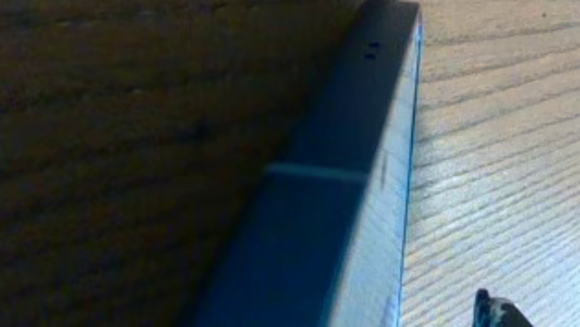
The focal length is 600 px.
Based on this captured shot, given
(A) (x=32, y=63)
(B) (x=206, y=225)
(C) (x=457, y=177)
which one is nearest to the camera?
(A) (x=32, y=63)

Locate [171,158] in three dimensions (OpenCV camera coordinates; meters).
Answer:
(-0.013, -0.001, 0.073)

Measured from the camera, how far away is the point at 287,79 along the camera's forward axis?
0.078 metres

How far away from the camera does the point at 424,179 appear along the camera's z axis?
10.6 cm

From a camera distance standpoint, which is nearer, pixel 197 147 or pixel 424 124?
pixel 197 147

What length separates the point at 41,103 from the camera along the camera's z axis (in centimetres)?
6.2

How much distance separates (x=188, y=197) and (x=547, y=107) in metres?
0.084

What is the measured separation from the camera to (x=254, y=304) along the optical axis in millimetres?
49

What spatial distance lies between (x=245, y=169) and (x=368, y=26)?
25 millimetres

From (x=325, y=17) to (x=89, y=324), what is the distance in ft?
0.153

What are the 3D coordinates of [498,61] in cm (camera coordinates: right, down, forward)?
(3.8, -1.9, 10.4)

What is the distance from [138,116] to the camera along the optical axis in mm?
68

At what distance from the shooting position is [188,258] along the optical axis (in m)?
0.081

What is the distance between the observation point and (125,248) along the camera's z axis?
0.075 m

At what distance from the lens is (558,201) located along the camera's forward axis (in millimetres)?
147

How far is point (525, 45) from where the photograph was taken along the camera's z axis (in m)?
0.107

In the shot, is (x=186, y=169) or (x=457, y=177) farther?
(x=457, y=177)

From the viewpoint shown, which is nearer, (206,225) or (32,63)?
(32,63)

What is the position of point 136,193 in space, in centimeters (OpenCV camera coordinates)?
(-1.7, 0.3, 7.2)

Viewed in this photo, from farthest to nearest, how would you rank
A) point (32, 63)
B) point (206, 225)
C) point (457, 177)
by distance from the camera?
point (457, 177) > point (206, 225) > point (32, 63)

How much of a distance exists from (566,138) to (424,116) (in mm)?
57

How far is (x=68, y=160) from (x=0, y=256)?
0.011m

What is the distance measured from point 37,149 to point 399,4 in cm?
4.7
